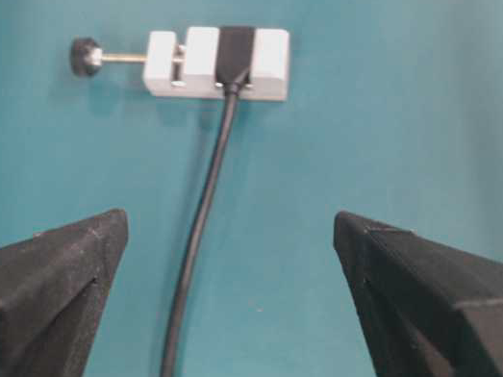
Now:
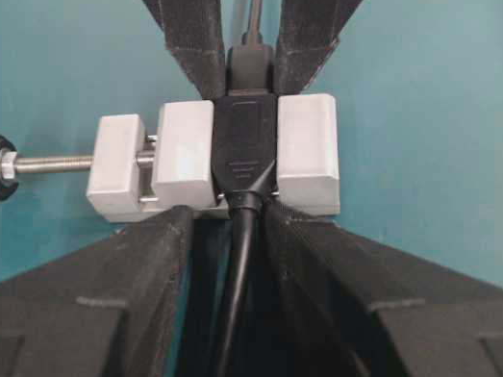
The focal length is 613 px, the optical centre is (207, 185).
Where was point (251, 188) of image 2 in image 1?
[236, 80]
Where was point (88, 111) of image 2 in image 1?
[140, 26]
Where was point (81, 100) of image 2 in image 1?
[136, 19]
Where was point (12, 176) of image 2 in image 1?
[98, 63]
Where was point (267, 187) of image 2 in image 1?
[244, 80]
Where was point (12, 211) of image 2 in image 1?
[93, 85]
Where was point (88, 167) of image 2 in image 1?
[144, 62]
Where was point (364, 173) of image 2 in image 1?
[302, 77]
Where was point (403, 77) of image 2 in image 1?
[333, 21]
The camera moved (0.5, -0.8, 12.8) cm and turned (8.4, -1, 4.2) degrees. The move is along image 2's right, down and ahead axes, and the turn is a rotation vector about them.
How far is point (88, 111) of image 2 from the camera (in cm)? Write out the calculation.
Match in image 1: (140, 26)
Lens distortion: small
Corrected for the turn = (140, 26) rotated by (-8.4, 1, -4.2) degrees = (145, 124)
Parallax in x = 145 − 88 = 57 px
Pixels from centre = 145 − 207 = -62 px
Depth = (focal length × move right − pixels from centre × move ahead) ÷ parallax = (613 × 0.5 − (-62) × 12.8) ÷ 57 = (306.5 − (-793.6)) ÷ 57 = 1100.1 ÷ 57 = 19.3 cm
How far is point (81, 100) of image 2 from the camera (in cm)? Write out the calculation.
Match in image 1: (136, 19)
Lens distortion: small
Corrected for the turn = (136, 19) rotated by (-8.4, 1, -4.2) degrees = (140, 118)
Parallax in x = 140 − 81 = 59 px
Pixels from centre = 140 − 207 = -67 px
Depth = (focal length × move right − pixels from centre × move ahead) ÷ parallax = (613 × 0.5 − (-67) × 12.8) ÷ 59 = (306.5 − (-857.6)) ÷ 59 = 1164.1 ÷ 59 = 19.7 cm
